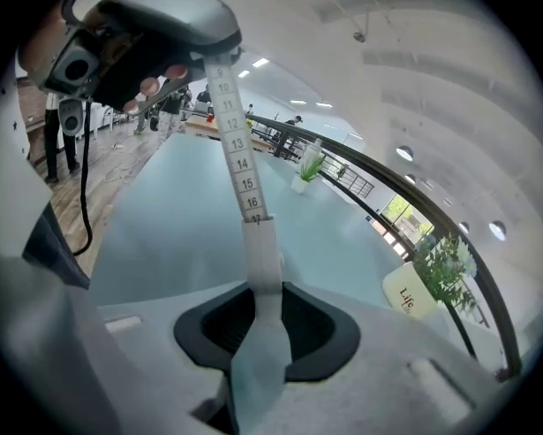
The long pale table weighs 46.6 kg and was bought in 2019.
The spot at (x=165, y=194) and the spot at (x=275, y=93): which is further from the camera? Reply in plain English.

The spot at (x=275, y=93), by depth.

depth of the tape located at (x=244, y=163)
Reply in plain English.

The depth is 83 millimeters.

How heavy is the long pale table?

The long pale table weighs 46.6 kg.

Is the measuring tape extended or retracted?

The measuring tape is extended.

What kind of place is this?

A large indoor room

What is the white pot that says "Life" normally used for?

Holding a plant or flowers

